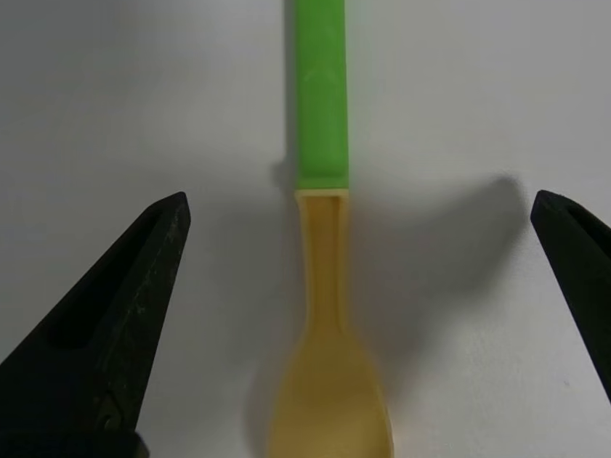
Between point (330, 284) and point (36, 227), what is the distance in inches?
3.93

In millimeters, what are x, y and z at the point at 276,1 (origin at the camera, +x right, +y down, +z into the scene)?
(-9, -71, 143)

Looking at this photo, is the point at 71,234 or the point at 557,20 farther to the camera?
the point at 71,234

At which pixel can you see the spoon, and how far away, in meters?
(321, 246), 0.138 meters

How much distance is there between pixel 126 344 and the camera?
0.08 metres

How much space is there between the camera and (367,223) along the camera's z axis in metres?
0.14

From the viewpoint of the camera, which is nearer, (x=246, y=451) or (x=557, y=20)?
(x=557, y=20)

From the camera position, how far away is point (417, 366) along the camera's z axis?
146 mm

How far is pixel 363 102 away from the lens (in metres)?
0.14

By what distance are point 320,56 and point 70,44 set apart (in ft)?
0.27

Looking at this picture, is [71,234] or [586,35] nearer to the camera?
[586,35]

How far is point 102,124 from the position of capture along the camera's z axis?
0.15 metres

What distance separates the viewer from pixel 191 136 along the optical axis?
15.0 cm

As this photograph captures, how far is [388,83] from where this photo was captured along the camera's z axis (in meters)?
0.14

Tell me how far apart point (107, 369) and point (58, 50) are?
0.406 feet

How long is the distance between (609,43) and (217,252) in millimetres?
135

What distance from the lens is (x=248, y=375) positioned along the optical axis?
15.3 centimetres

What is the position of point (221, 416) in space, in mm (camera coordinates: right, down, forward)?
(-27, 61, 155)
